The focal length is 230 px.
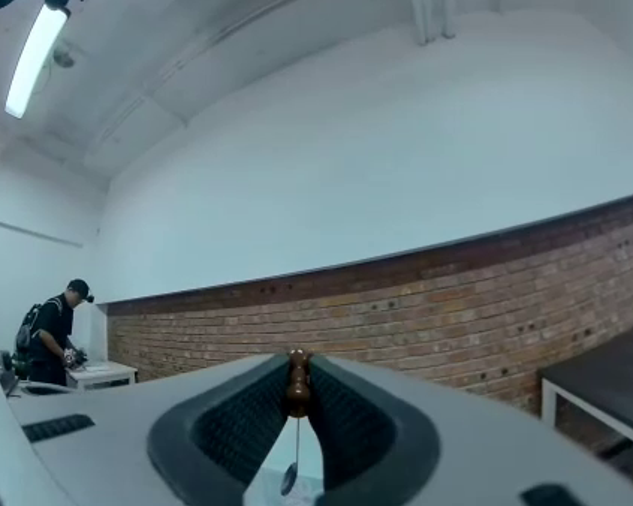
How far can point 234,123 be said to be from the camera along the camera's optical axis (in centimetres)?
151.5

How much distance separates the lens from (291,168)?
124.4 cm

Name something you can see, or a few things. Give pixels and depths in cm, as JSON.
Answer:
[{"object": "spoon", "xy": [297, 391], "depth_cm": 9.4}]

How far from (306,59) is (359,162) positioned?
1106 mm

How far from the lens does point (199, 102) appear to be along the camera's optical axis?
5.419ft

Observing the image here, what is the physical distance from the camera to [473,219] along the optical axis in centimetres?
87.5

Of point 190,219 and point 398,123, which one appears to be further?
point 190,219

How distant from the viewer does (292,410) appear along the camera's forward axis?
0.094 m

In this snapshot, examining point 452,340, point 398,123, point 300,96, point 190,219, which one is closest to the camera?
point 452,340

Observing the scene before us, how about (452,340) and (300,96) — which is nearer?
(452,340)

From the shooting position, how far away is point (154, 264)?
1539mm

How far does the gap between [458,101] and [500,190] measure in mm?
549

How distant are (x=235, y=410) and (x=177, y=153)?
228.6 cm

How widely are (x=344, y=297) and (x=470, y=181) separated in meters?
0.814

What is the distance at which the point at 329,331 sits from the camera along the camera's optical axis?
1.135m

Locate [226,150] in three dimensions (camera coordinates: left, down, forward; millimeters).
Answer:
(647, -751, 1477)

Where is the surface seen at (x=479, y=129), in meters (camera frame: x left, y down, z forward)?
(-0.822, -0.603, 0.915)

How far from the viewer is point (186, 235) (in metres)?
1.456
